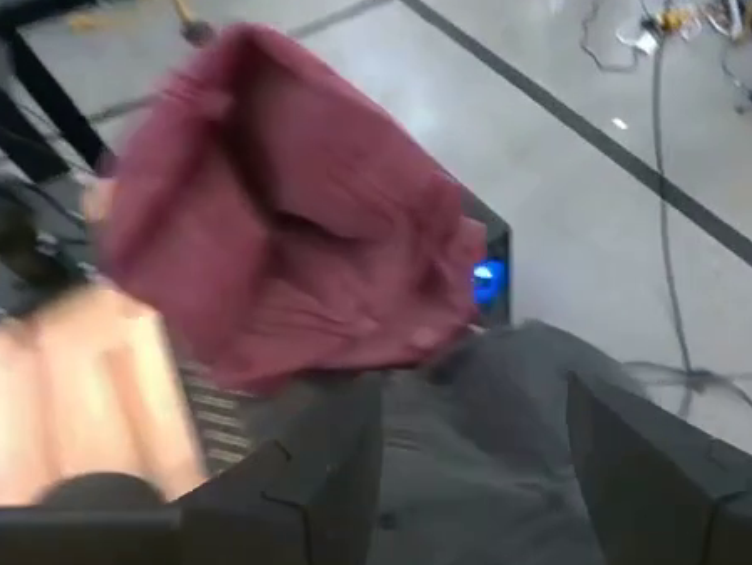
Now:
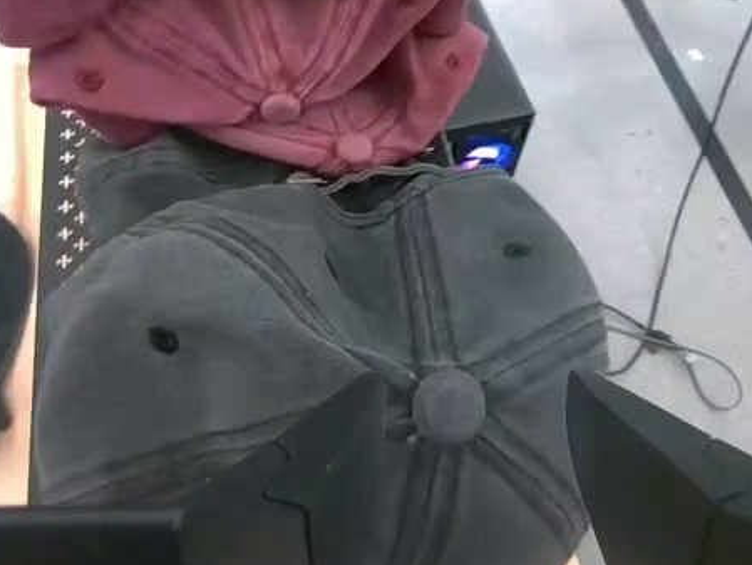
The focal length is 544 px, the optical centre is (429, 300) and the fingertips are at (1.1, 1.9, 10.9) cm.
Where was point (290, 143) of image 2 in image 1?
[379, 351]
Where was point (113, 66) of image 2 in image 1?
[254, 349]
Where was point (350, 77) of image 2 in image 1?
[404, 291]
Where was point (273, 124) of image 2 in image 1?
[363, 343]
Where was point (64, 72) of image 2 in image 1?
[226, 365]
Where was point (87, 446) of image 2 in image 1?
out of view
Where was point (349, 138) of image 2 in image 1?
[416, 332]
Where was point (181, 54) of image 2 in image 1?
[293, 321]
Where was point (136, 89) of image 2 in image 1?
[272, 357]
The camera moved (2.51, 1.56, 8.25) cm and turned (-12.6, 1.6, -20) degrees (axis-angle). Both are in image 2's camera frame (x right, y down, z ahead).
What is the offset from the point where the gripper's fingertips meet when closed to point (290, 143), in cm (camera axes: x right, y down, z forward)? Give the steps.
Match in image 1: (379, 351)
Lens distortion: small
Corrected for the turn = (379, 351) rotated by (12.6, -1.6, 20) degrees = (370, 210)
Shift in x = 370 − 290 = 80 px
Pixels from centre = 370 − 429 = -59 px
Depth = (focal length × move right − pixels from centre × move ahead) ÷ shift = (544 × 2.51 − (-59) × 8.25) ÷ 80 = (1365.44 − (-486.75)) ÷ 80 = 1852.19 ÷ 80 = 23.2 cm
Right of the camera = (x − centre x) × depth ÷ focal length = (290 − 429) × 23.2 ÷ 544 = -5.9 cm
Down from the camera = (y − centre y) × depth ÷ focal length = (143 − 300) × 23.2 ÷ 544 = -6.7 cm
From the fingertips = (right, down, depth) − fingertips = (-5.9, -6.7, 23.2) − (1.1, 1.9, 10.9) = (-7.0, -8.6, 12.3) cm
Between the fingers? no
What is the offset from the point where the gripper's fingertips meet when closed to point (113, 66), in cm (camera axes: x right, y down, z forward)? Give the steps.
Match in image 1: (254, 349)
Lens distortion: small
Corrected for the turn = (254, 349) rotated by (12.6, -1.6, 20) degrees = (249, 164)
Shift in x = 249 − 113 = 136 px
Pixels from centre = 249 − 429 = -180 px
Depth = (focal length × move right − pixels from centre × move ahead) ÷ shift = (544 × 2.51 − (-180) × 8.25) ÷ 136 = (1365.44 − (-1485)) ÷ 136 = 2850.44 ÷ 136 = 21.0 cm
Right of the camera ≈ -12.4 cm
Down from the camera ≈ -9.1 cm
From the fingertips = (right, down, depth) − fingertips = (-12.4, -9.1, 21.0) − (1.1, 1.9, 10.9) = (-13.5, -11.0, 10.1) cm
Between the fingers? no
